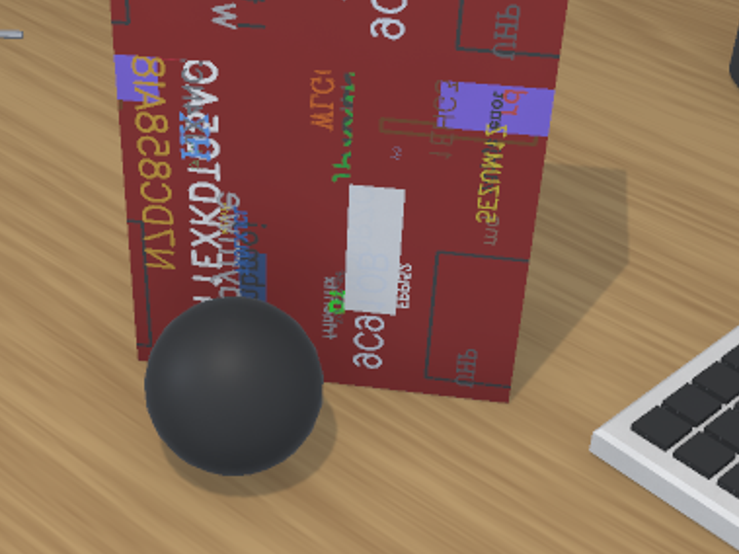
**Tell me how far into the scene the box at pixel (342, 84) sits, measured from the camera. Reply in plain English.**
Its depth is about 0.495 meters.

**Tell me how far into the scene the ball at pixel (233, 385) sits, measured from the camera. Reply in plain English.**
Its depth is about 0.494 meters.

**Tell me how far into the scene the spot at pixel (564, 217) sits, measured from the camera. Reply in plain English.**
Its depth is about 0.679 meters.

